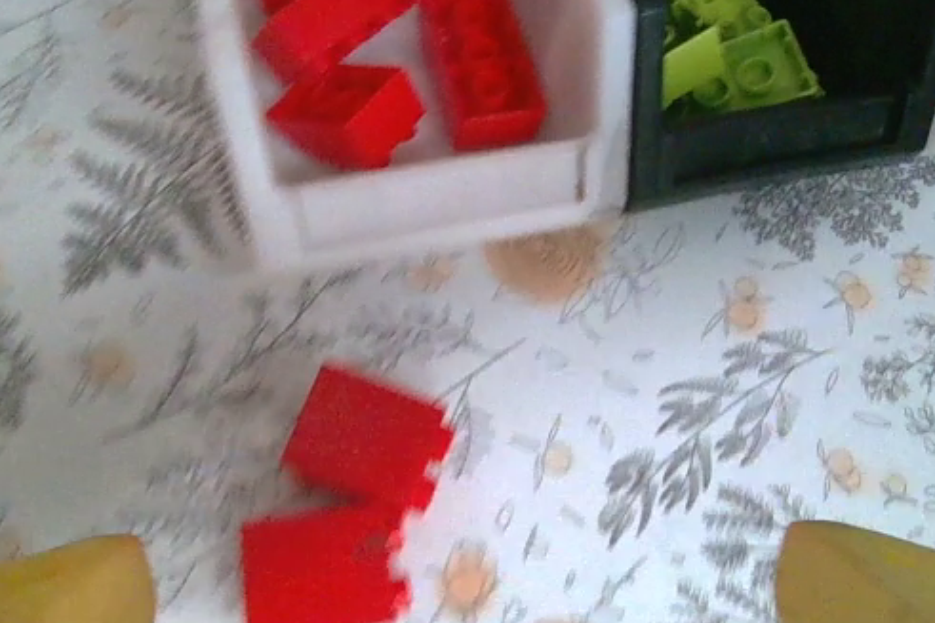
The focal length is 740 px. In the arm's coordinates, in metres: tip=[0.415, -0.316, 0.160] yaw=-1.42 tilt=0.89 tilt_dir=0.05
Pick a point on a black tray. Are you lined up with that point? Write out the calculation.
Black tray: pixel (785, 122)
Where the gripper would land if it went straight down: (409, 604)
Offset right in the picture ≈ 0.125 m
Offset up in the picture ≈ 0.150 m
Picture right, in the arm's axes = (cos(yaw), sin(yaw)) = (cos(-1.42), sin(-1.42)) = (0.150, -0.989)
Picture up, in the arm's axes = (-sin(yaw), cos(yaw)) = (0.989, 0.150)
Move = offset right × picture right + offset up × picture up = 0.125 × (0.150, -0.989) + 0.150 × (0.989, 0.150) = (0.167, -0.101) m
Goal = tip + move = (0.415, -0.316) + (0.167, -0.101) = (0.582, -0.417) m
Distance to move = √(0.167² + (-0.101)²) = 0.195 m
Lined up (within 0.02 m)? 0.195 ≥ 0.02, so no
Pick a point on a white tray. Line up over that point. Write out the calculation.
White tray: pixel (423, 208)
Where the gripper would land if it went straight down: (409, 604)
Offset right in the picture ≈ 0.002 m
Offset up in the picture ≈ 0.111 m
Picture right, in the arm's axes = (cos(yaw), sin(yaw)) = (cos(-1.42), sin(-1.42)) = (0.150, -0.989)
Picture up, in the arm's axes = (-sin(yaw), cos(yaw)) = (0.989, 0.150)
Move = offset right × picture right + offset up × picture up = 0.002 × (0.150, -0.989) + 0.111 × (0.989, 0.150) = (0.110, 0.015) m
Goal = tip + move = (0.415, -0.316) + (0.110, 0.015) = (0.525, -0.301) m
Distance to move = √(0.110² + 0.015²) = 0.111 m
Lined up before moving (within 0.02 m)? 0.111 ≥ 0.02, so no
